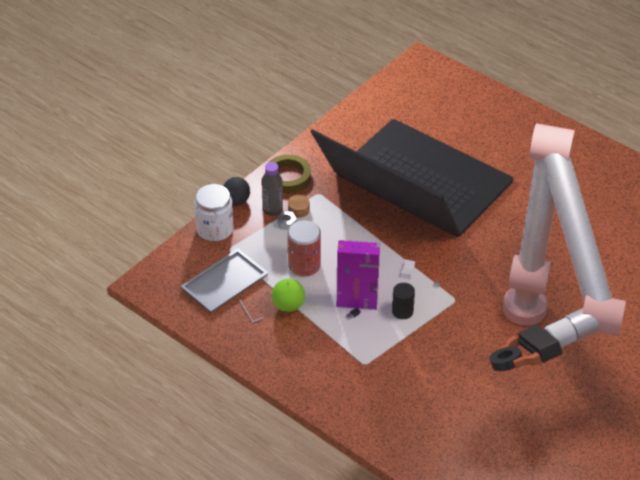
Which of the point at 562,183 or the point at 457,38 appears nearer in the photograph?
the point at 562,183

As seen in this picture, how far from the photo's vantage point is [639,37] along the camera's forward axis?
5.176m

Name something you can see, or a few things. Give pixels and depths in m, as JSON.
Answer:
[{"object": "ball", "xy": [238, 190], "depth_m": 3.438}]

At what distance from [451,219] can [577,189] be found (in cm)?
41.1

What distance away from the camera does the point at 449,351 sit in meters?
3.177

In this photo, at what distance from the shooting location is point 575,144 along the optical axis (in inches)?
143.11

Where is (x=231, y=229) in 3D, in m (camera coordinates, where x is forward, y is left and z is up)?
(3.407, 0.202, 0.024)

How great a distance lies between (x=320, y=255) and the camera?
331.1 centimetres

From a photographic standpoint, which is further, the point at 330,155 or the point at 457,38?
the point at 457,38

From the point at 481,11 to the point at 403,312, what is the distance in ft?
7.565

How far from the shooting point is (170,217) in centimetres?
455.5

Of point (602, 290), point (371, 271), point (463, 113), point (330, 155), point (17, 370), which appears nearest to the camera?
point (602, 290)

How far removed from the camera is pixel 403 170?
355.0cm

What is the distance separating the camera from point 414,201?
3.362 m

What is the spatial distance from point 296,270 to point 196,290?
22.6 centimetres

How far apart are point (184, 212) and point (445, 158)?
122.7 centimetres

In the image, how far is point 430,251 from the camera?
338.3cm

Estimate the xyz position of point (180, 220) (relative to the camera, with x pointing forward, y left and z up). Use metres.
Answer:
(4.547, 0.425, 0.059)
